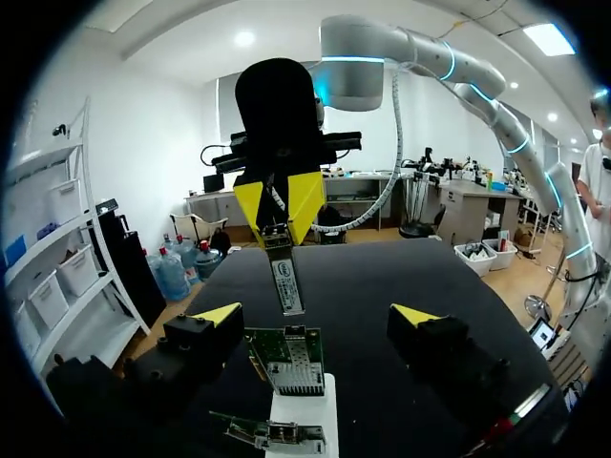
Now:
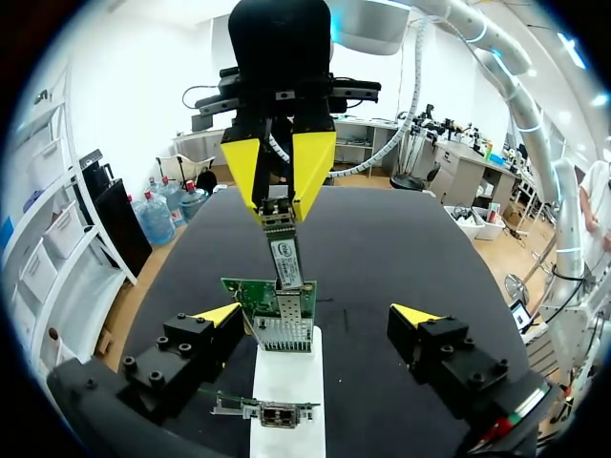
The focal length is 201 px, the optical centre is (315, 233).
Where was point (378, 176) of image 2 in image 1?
[387, 227]
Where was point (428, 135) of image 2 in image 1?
[430, 178]
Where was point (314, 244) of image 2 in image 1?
[326, 298]
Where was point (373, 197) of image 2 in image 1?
[381, 249]
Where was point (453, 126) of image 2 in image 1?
[453, 164]
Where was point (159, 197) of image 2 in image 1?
[174, 254]
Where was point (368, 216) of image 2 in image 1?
[376, 267]
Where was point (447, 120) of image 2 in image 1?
[446, 160]
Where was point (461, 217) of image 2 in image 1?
[473, 253]
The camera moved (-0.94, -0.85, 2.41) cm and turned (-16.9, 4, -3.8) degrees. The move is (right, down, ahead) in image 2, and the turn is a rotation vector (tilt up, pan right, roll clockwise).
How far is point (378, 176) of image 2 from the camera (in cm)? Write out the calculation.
In image 1: (387, 227)
Lens distortion: small
Corrected for the turn = (387, 227) rotated by (16.9, -4, 3.8) degrees = (377, 171)
Shift in y = 171 - 176 = -5 px, too small to triangulate
Depth by eye: about 273.9 cm
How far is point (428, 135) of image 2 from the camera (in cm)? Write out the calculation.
In image 1: (430, 178)
Lens distortion: too large to triangulate
Depth by eye: about 169.2 cm
